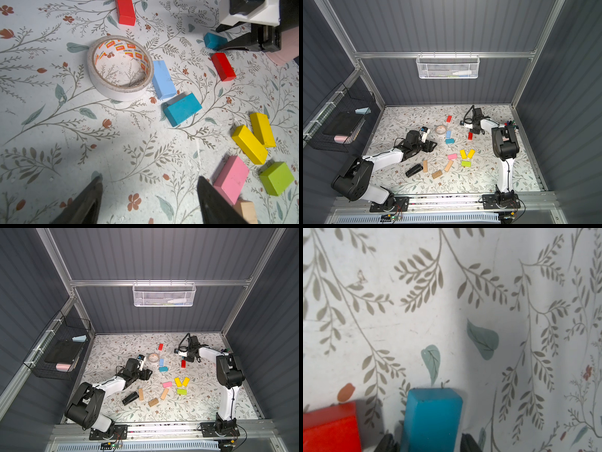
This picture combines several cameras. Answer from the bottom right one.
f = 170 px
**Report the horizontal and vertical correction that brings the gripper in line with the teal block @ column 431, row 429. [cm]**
Slide 0.1 centimeters to the right and 0.7 centimeters up.

